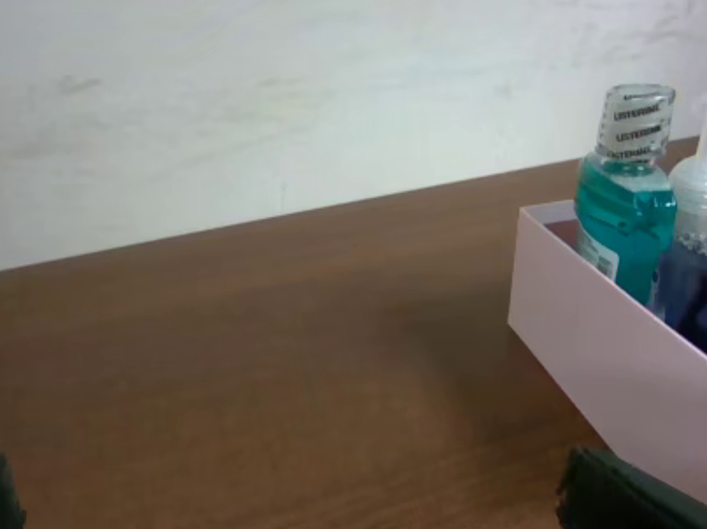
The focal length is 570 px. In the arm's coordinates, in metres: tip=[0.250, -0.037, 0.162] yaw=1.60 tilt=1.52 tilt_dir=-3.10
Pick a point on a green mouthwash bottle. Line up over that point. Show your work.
Green mouthwash bottle: at (623, 200)
Where the gripper would land: below the picture
Offset right in the picture ≈ 0.163 m
Offset up in the picture ≈ 0.208 m
Picture right, in the arm's axes = (cos(yaw), sin(yaw)) = (cos(1.60), sin(1.60)) = (-0.029, 1.000)
Picture up, in the arm's axes = (-sin(yaw), cos(yaw)) = (-1.000, -0.029)
Move = offset right · picture right + offset up · picture up = 0.163 · (-0.029, 1.000) + 0.208 · (-1.000, -0.029) = (-0.213, 0.157) m
Target = tip + move = (0.250, -0.037) + (-0.213, 0.157) = (0.037, 0.120) m
Distance to move = √((-0.213)² + 0.157²) = 0.265 m
Lined up before the move (within 0.02 m)? 0.265 ≥ 0.02, so no
